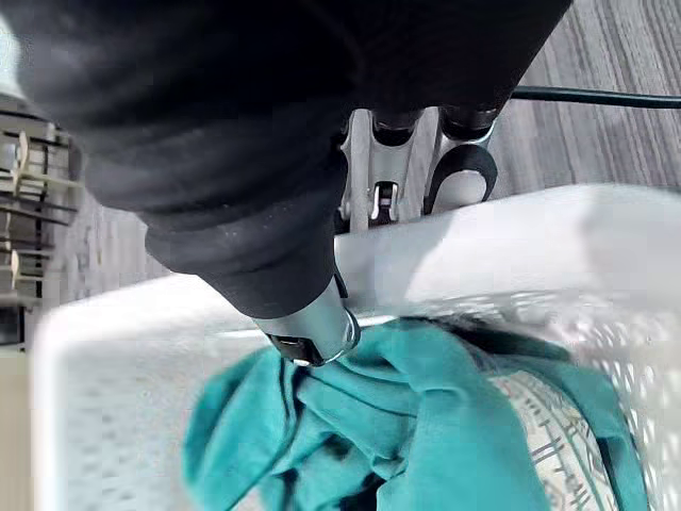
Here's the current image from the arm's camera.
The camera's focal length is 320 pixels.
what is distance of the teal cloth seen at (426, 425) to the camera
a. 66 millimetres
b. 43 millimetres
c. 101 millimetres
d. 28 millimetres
c
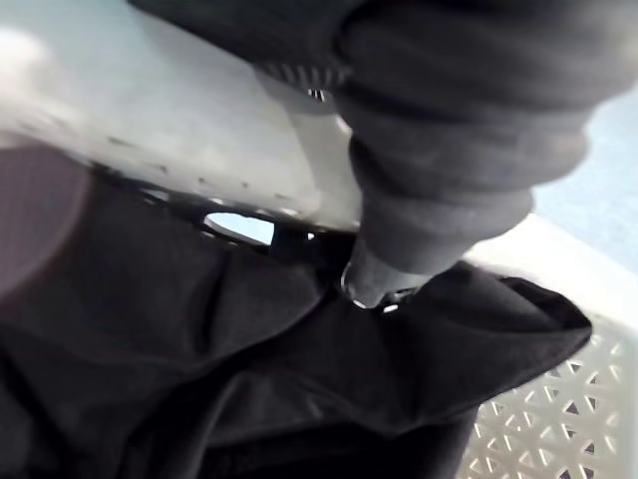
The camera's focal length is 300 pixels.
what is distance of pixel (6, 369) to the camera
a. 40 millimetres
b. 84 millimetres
b
